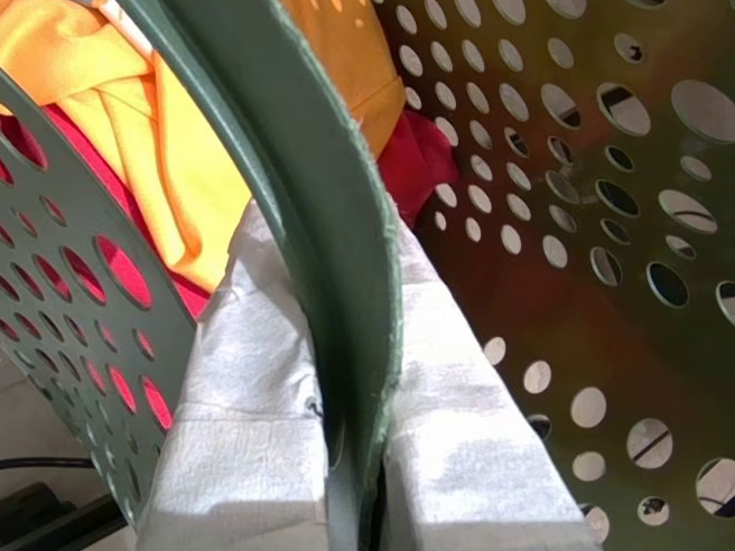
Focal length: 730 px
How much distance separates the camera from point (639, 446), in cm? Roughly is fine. approximately 23 centimeters
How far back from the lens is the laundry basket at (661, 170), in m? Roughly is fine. approximately 0.20 meters
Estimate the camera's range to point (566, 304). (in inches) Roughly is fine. approximately 10 inches
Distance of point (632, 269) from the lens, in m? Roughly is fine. approximately 0.22 meters
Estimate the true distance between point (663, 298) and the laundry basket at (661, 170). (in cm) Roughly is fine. approximately 4 centimeters
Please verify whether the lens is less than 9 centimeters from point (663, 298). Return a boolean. false
